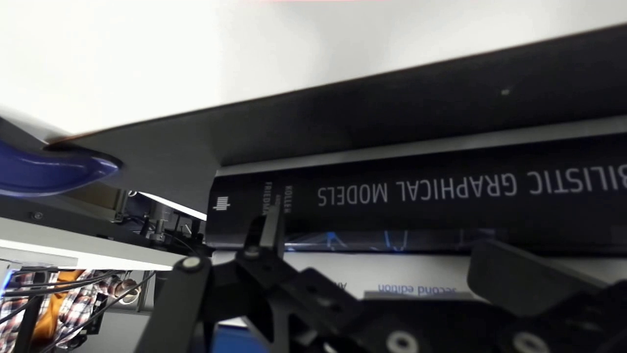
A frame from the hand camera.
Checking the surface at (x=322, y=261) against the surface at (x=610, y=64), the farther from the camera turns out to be the surface at (x=322, y=261).
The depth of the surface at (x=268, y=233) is 13.2 cm.
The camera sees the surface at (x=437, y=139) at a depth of 15.2 cm.
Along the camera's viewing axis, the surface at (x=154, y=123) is 15.1 cm out.
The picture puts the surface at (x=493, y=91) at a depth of 11.7 cm.
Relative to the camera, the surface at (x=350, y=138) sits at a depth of 15.5 cm.
